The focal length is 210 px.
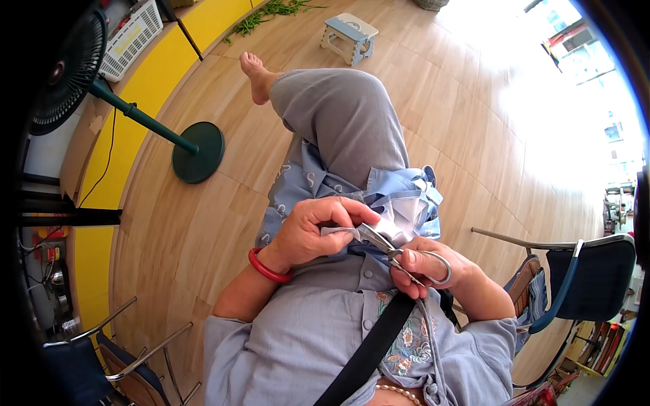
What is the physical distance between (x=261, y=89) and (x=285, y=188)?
1.114 ft

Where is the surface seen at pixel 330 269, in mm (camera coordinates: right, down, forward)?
(-7, 80, 303)

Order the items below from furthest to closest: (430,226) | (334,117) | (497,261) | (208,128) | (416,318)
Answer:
(497,261) > (208,128) > (430,226) > (334,117) > (416,318)

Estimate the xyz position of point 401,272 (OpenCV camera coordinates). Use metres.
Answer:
(0.078, 0.065, 0.228)

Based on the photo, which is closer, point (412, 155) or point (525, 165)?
point (412, 155)

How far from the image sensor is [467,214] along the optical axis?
3.109 ft

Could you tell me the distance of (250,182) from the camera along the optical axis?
32.90 inches

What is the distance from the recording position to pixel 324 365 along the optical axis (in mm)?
169

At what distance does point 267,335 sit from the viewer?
7.93 inches

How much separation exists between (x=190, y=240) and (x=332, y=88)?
2.974ft

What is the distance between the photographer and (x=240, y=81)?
0.834 meters

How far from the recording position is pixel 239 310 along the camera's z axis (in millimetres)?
275

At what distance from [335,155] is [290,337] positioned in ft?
0.859

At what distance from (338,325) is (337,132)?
0.257 m

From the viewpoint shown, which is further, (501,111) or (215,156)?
(501,111)

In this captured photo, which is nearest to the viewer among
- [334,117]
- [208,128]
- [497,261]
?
[334,117]

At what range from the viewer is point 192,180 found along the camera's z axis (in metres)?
0.787

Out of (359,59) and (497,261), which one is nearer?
(359,59)

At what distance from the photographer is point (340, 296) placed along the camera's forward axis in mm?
239

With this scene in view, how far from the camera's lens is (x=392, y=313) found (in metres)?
0.224

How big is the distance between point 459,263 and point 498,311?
0.517 feet

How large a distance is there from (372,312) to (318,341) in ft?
0.235

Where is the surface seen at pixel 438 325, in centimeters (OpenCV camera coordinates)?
(13.3, 14.0, 21.5)
